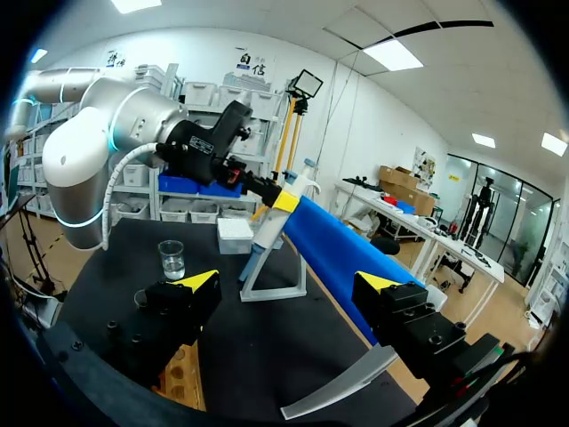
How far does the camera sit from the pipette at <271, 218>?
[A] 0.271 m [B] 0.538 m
[A] 0.271 m
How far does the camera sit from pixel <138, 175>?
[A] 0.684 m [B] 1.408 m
[B] 1.408 m
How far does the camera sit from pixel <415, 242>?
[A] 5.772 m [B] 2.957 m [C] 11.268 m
[B] 2.957 m
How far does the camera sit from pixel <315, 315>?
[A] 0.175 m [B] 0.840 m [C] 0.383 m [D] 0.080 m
[C] 0.383 m
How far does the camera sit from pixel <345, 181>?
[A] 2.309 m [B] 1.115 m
[A] 2.309 m
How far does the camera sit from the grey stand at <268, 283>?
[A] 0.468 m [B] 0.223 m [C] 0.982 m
[A] 0.468 m
